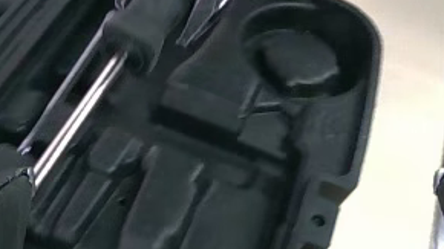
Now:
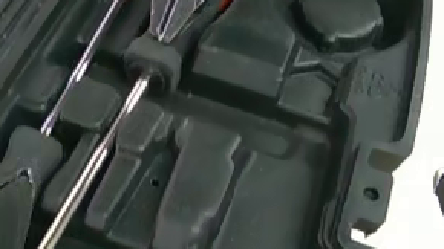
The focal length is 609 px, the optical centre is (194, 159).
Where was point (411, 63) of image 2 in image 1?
[359, 108]
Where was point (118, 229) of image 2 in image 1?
[85, 242]
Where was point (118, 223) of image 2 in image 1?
[85, 237]
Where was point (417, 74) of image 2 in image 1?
[365, 117]
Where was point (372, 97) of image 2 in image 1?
[324, 135]
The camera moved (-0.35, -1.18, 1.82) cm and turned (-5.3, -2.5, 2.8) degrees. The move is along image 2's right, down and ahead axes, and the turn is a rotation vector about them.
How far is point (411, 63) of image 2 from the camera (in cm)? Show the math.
In image 1: (359, 108)
Lens distortion: small
With the camera's turn undone = (359, 108) rotated by (5.3, 2.5, -2.8) degrees = (386, 41)
Parallax in x = 386 - 411 = -25 px
Pixels from centre = 386 - 194 = 192 px
Depth = (focal length × move right - pixels from centre × move ahead) / parallax = (609 × (-0.35) - 192 × 1.82) / (-25) = (-213.15 - 349.44) / (-25) = -562.59 / (-25) = 22.5 cm
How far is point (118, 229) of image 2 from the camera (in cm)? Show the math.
In image 1: (85, 242)
Lens distortion: small
With the camera's turn undone = (85, 242) rotated by (5.3, 2.5, -2.8) degrees = (116, 189)
Parallax in y = 189 - 229 = -40 px
Pixels from centre = 189 - 159 = 30 px
Depth = (focal length × move down - pixels from centre × move ahead) / parallax = (609 × (-1.18) - 30 × 1.82) / (-40) = (-718.62 - 54.6) / (-40) = -773.22 / (-40) = 19.3 cm
